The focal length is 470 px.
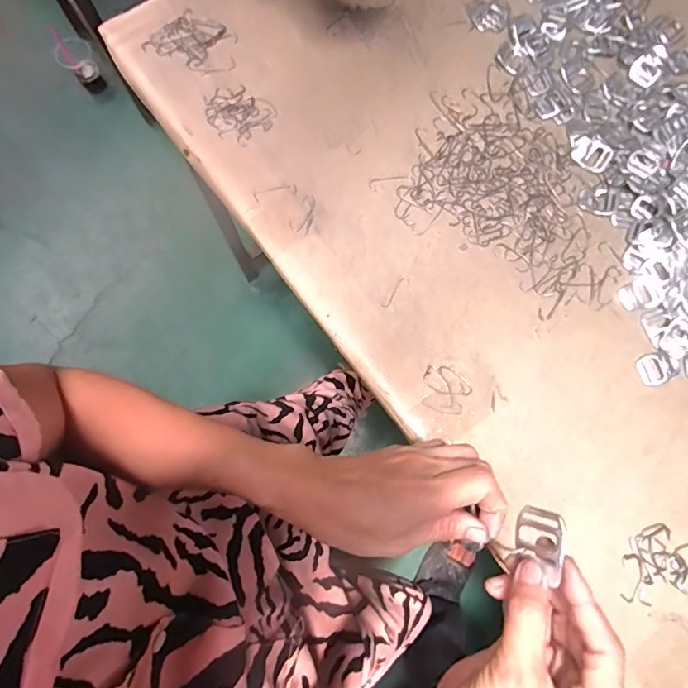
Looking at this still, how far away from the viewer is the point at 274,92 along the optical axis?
503 mm

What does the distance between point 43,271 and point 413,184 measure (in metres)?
1.20

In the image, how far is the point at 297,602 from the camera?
0.49m

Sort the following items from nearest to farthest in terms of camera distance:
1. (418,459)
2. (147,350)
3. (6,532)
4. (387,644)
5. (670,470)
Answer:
(6,532), (418,459), (670,470), (387,644), (147,350)

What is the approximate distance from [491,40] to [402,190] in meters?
0.21

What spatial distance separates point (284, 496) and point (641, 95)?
0.56m

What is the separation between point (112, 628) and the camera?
0.821 feet

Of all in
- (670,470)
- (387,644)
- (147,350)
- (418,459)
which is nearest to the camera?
(418,459)

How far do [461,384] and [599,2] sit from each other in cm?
46.4

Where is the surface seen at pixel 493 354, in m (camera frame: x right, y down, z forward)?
(0.144, 0.010, 0.454)

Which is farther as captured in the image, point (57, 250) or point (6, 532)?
point (57, 250)

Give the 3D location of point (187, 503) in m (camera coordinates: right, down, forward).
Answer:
(-0.132, 0.134, 0.396)

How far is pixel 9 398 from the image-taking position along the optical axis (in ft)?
0.82

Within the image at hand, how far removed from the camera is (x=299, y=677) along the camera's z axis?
43.0cm

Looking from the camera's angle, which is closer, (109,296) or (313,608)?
(313,608)

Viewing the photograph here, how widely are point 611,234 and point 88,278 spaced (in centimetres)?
122.7

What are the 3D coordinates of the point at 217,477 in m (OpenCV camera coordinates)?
(-0.080, 0.084, 0.297)

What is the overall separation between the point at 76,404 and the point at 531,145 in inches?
19.23

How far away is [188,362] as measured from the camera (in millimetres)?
1218

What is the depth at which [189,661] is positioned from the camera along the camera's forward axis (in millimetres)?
316

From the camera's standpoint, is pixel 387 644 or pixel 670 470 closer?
pixel 670 470

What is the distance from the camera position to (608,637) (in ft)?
0.73

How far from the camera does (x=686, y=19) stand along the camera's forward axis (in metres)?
0.54
